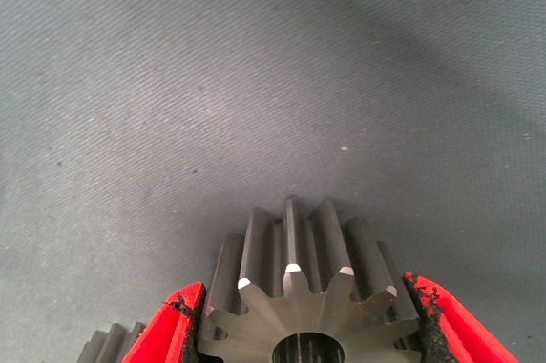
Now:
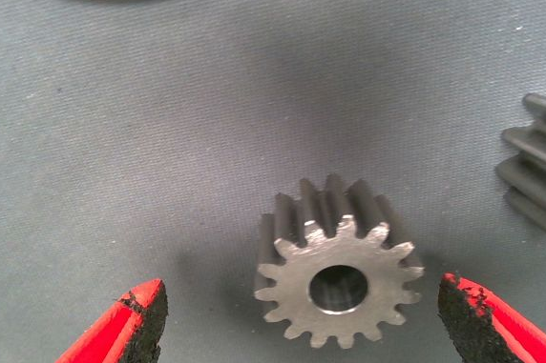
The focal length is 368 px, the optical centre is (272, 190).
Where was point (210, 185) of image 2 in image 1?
[54, 341]
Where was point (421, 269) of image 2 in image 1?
moved
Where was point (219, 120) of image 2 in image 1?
[29, 307]
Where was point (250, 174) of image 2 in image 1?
[76, 330]
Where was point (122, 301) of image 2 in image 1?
on the gripper
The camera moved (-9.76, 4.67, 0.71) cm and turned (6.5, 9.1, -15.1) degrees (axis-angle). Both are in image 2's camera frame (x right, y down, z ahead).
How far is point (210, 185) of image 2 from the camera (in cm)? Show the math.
Match in image 1: (54, 341)
Lens distortion: small
Corrected for the turn = (54, 341) rotated by (-6.5, -9.1, 15.1) degrees = (-94, 332)
Shift in x = -94 − 210 = -304 px
Pixels from centre = -94 − 272 = -366 px
Depth = (focal length × move right − pixels from centre × move ahead) ÷ shift = (368 × (-9.76) − (-366) × 0.71) ÷ (-304) = (-3591.68 − (-259.86)) ÷ (-304) = -3331.82 ÷ (-304) = 11.0 cm
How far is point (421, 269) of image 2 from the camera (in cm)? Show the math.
Match in image 1: it moved, so can't triangulate
Depth by eye ≈ 8.9 cm
